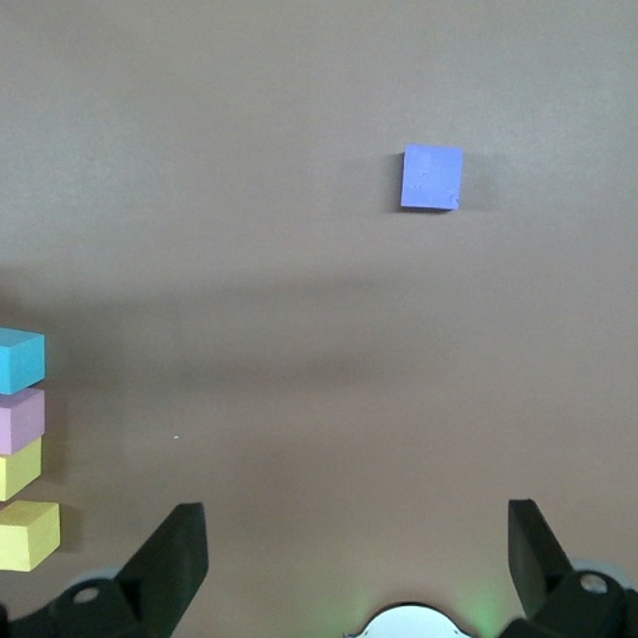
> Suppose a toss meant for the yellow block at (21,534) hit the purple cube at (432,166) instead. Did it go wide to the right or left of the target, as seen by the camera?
right
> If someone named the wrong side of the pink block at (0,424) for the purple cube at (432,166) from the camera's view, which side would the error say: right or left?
left
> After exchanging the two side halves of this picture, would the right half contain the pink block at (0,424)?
yes
